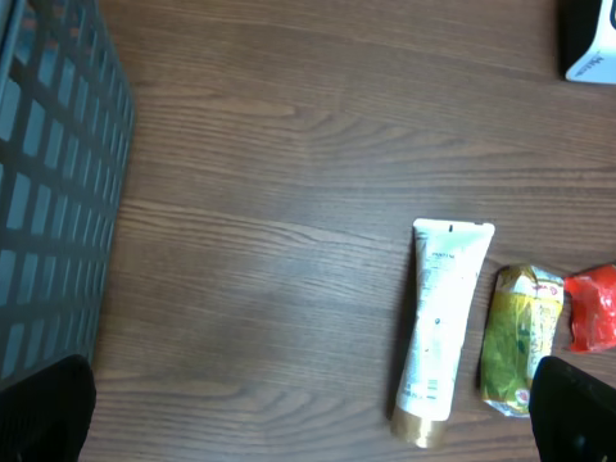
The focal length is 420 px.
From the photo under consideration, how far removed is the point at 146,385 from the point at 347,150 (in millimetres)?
300

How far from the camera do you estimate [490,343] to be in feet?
1.347

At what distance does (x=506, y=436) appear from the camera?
41.4cm

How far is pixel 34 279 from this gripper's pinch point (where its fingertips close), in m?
0.187

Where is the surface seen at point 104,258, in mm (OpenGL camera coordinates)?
(-173, -24, -353)

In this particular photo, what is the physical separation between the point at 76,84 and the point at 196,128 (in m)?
0.183

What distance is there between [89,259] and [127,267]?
9.0cm

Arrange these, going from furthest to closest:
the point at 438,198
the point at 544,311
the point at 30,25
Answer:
the point at 438,198
the point at 544,311
the point at 30,25

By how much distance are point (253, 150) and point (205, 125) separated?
0.054 m

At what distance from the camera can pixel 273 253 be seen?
41.1 cm

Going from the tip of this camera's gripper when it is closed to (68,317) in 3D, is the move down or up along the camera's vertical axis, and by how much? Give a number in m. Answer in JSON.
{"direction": "down", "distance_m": 0.024}

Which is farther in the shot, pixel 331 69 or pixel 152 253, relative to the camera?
pixel 331 69

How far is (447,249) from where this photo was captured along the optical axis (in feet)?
1.293

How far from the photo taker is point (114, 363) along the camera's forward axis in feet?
1.256

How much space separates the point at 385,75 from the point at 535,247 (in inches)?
9.62

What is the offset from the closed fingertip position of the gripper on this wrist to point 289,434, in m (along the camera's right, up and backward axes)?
(-0.016, -0.158, -0.297)

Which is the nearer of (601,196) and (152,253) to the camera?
(152,253)

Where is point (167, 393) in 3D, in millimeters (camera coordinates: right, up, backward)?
(-131, -151, -385)

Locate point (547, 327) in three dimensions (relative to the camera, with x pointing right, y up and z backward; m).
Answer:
(0.219, -0.089, -0.379)

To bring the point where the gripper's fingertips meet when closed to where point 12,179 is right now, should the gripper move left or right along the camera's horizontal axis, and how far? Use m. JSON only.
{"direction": "left", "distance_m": 0.130}

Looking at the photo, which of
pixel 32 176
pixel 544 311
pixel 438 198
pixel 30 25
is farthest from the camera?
pixel 438 198

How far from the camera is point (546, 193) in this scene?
0.452 m

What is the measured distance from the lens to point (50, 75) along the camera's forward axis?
0.678 ft

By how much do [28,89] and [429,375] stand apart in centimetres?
35.0

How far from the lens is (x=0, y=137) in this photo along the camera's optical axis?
17.0cm

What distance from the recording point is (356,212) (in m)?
0.425

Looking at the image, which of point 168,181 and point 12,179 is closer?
point 12,179
